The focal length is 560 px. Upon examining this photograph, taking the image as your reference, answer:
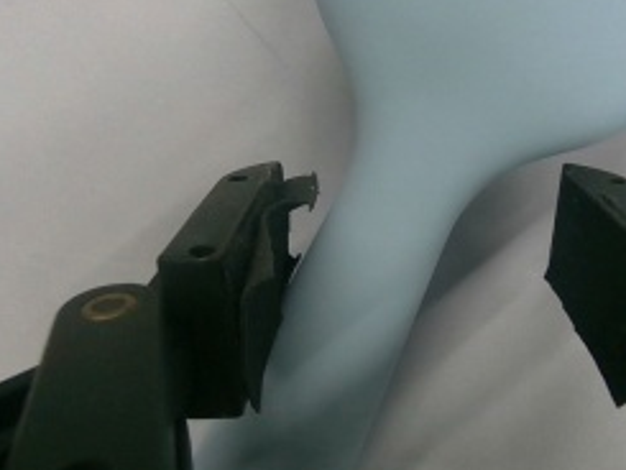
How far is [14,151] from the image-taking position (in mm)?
133

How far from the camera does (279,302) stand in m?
0.09

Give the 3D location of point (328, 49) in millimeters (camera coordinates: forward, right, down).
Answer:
(123, 4, -41)

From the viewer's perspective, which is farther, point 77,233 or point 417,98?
point 77,233

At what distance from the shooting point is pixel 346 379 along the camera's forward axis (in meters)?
0.08

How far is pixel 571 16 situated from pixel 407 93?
26 mm

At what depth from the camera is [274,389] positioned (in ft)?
0.28

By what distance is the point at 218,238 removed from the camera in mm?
76

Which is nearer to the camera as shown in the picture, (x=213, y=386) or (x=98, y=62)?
(x=213, y=386)

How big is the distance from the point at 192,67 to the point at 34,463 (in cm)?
9.5

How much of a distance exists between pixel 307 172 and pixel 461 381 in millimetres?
56

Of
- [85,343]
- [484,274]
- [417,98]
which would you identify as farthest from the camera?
[484,274]

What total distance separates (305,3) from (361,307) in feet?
0.24

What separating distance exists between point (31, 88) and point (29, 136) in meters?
0.01

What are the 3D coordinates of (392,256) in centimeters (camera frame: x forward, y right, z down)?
(8.6, 1.3, 0.3)

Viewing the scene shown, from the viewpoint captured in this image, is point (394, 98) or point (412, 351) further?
point (412, 351)

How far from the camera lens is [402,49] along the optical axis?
83mm

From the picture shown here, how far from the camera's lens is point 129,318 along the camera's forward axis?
0.231 ft

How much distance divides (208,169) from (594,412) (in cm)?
9.8

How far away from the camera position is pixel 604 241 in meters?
0.08

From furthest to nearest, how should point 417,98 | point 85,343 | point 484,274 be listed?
point 484,274, point 417,98, point 85,343

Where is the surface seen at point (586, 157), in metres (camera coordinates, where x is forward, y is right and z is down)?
(0.113, 0.059, -0.017)

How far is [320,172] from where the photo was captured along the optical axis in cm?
12.2
